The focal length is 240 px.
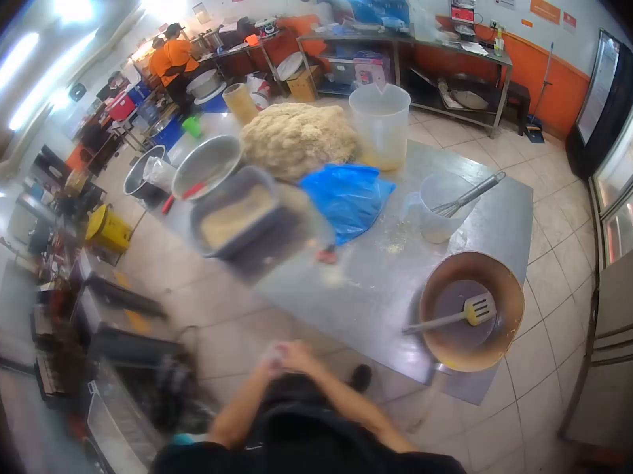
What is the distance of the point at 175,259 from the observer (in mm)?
1896

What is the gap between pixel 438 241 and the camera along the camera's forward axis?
0.680m

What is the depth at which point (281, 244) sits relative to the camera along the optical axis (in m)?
0.790

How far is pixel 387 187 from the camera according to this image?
0.780 metres

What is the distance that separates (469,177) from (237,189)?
873mm

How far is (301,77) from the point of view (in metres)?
2.457

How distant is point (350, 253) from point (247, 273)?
0.353m

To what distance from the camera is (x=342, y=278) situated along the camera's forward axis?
702mm

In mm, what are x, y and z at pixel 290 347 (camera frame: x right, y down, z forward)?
(-72, 296, 604)

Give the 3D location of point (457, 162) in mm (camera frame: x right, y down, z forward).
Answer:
(548, -296, 805)

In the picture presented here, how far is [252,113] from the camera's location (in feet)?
2.864

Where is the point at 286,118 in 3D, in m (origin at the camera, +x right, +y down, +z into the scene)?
(-0.103, -0.404, 0.754)

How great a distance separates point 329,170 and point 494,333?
2.221 ft

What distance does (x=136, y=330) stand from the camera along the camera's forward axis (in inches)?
63.11

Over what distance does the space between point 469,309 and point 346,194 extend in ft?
1.559

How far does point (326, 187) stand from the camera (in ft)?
2.274
